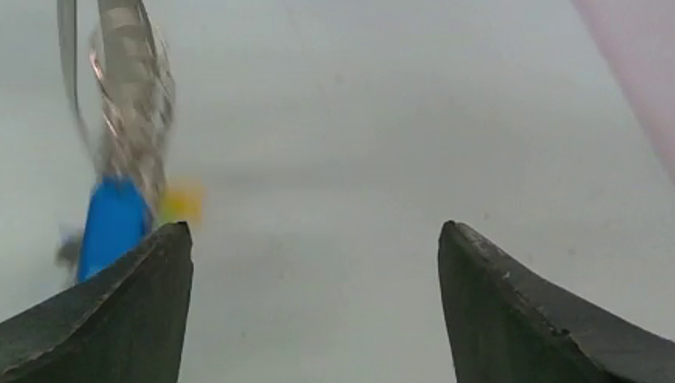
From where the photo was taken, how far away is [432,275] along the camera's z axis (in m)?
0.472

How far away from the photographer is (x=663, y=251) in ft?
2.022

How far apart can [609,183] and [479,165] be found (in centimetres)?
15.7

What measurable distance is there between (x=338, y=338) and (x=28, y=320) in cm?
33.1

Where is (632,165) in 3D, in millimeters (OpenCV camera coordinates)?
(291, -26, 664)

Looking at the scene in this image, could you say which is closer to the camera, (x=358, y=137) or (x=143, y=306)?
(x=143, y=306)

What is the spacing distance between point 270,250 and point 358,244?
67 millimetres

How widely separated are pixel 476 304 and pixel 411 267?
351 mm

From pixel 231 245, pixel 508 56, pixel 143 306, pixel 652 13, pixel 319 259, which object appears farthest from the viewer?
pixel 652 13

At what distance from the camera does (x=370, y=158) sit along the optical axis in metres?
0.497

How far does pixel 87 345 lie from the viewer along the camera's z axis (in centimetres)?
8.1

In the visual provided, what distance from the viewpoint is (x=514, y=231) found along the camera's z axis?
53.4 centimetres

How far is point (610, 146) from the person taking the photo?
0.663 m

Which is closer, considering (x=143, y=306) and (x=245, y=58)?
(x=143, y=306)

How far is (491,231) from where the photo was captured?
20.52 inches

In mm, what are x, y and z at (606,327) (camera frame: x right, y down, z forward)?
(36, 18, 90)

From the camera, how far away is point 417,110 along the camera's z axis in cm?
54.8
